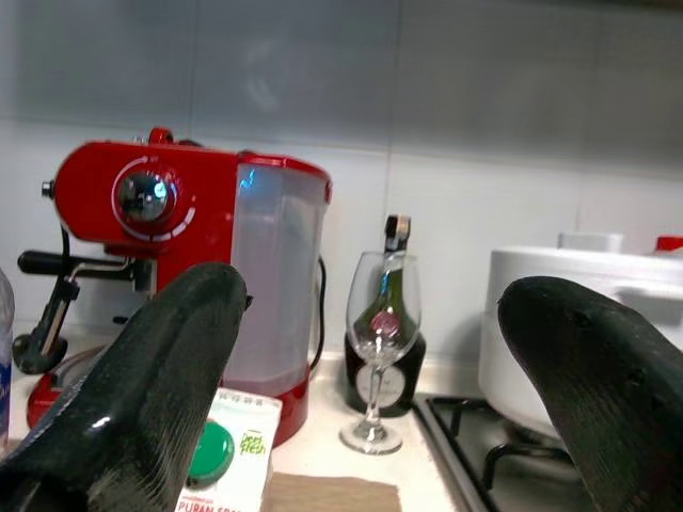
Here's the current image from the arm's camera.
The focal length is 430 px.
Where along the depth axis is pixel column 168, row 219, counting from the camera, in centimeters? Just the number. 37.7
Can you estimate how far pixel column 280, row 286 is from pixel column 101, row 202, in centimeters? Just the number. 17.6
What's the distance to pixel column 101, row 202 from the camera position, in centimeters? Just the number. 38.0
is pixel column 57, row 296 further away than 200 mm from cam Yes.
